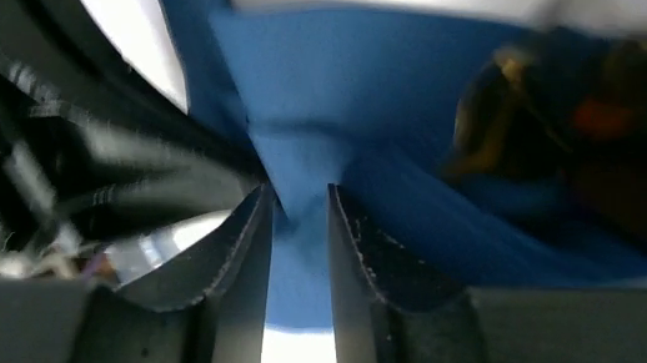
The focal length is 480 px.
1. Left or right of the claw is the blue sheet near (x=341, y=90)?
Right
2. How far should the end effector advance along its axis to be level with the blue sheet in cm?
1.7 cm
